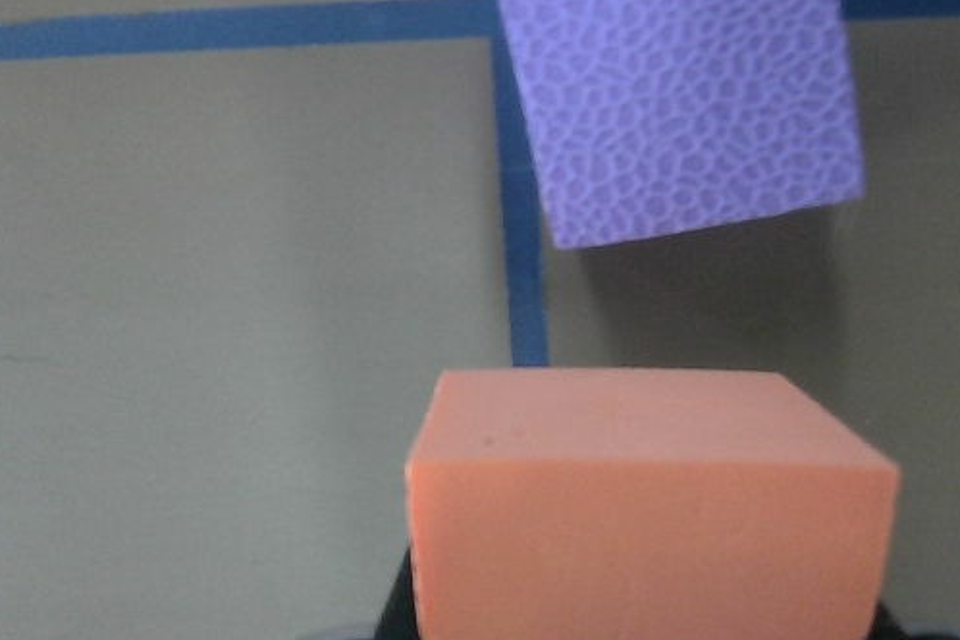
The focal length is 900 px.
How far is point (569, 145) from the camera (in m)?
0.165
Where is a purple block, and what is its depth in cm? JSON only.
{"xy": [671, 14], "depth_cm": 15.7}
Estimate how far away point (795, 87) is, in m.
0.159
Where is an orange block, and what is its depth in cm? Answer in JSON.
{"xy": [650, 548], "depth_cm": 11.4}
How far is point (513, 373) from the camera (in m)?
0.156
